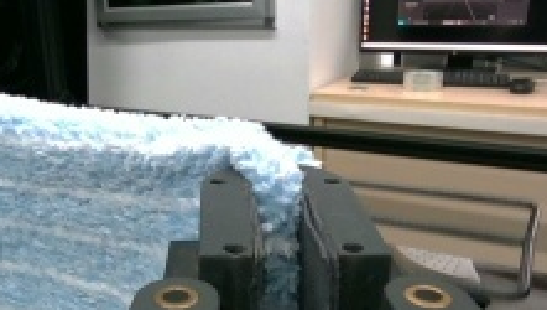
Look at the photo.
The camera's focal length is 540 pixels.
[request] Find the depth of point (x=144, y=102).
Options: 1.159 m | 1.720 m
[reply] 1.720 m
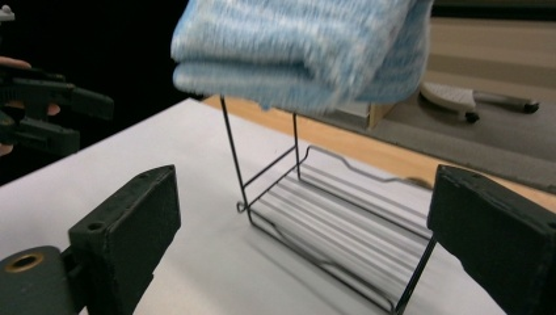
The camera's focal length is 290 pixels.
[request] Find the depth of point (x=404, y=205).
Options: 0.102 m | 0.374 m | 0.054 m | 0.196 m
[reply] 0.374 m
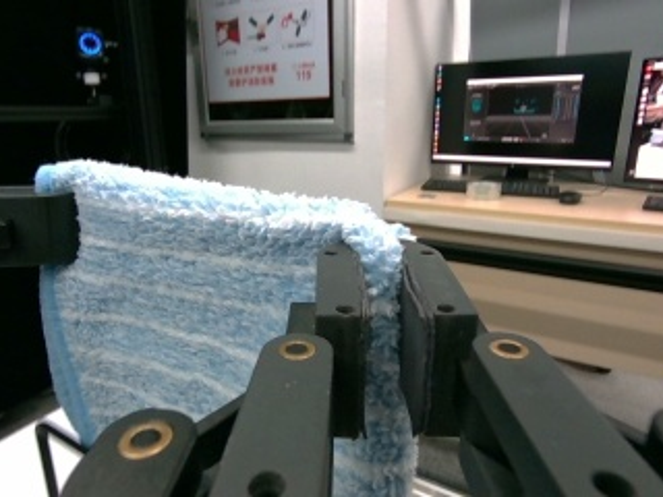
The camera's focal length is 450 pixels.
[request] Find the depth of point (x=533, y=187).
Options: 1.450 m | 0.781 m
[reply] 1.450 m
